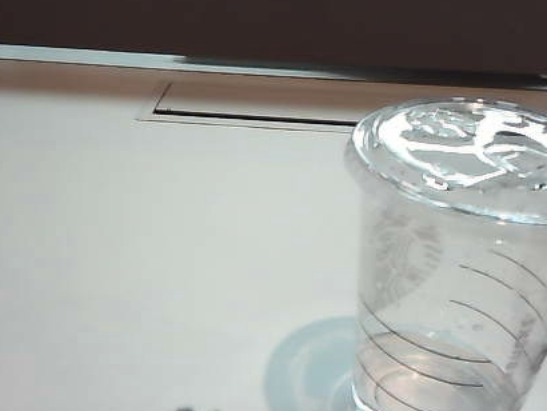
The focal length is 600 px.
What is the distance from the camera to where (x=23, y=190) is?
47.1cm

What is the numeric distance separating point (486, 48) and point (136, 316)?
20.22 inches

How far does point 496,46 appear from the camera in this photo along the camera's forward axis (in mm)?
674

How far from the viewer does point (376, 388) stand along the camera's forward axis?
248 millimetres

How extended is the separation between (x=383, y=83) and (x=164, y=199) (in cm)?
37.0

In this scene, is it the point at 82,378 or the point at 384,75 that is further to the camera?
the point at 384,75

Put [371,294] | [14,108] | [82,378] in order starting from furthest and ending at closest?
[14,108] → [82,378] → [371,294]

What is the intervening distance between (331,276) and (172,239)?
11.4 cm

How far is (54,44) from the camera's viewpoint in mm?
707

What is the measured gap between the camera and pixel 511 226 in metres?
0.175

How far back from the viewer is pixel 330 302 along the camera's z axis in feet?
1.215

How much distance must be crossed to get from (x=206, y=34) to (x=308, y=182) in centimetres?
27.5

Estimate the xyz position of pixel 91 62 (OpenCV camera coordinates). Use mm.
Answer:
(-226, -178, 745)

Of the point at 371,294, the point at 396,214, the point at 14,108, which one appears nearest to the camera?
the point at 396,214

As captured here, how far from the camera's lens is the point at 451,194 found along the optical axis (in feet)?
0.594

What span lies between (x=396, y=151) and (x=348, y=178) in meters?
0.313

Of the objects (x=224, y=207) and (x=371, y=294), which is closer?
(x=371, y=294)

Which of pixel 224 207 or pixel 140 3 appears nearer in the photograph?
pixel 224 207

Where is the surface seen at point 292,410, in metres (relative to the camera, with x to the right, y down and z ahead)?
(0.009, 0.100, 0.297)

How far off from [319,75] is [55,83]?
0.311 meters

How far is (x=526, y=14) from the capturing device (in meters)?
0.653

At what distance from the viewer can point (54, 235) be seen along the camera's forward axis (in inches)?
16.48

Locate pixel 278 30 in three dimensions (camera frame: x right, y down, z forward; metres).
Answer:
(0.005, -0.198, 0.678)
